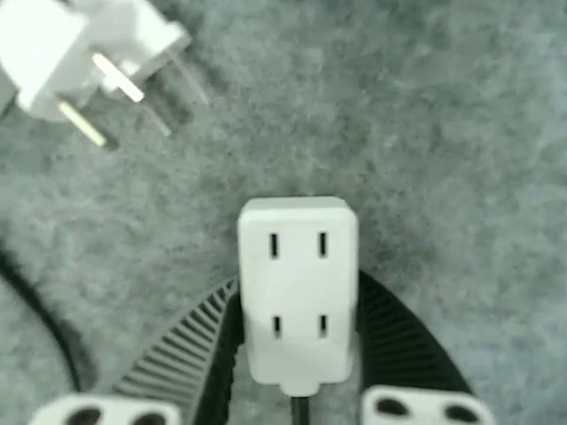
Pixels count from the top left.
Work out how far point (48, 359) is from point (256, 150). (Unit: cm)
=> 8.7 cm.
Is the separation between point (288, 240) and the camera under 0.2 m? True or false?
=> True.
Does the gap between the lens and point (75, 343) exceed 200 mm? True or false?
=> False.
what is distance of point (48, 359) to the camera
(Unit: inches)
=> 4.7 in.
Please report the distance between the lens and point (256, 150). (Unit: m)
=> 0.110 m.
